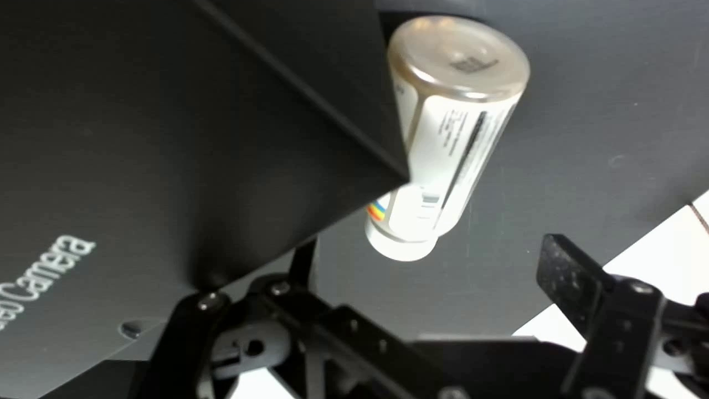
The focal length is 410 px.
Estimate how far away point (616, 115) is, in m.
0.208
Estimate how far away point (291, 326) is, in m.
0.100
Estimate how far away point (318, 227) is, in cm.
10.0
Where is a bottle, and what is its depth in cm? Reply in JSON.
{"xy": [458, 65], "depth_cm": 14.5}
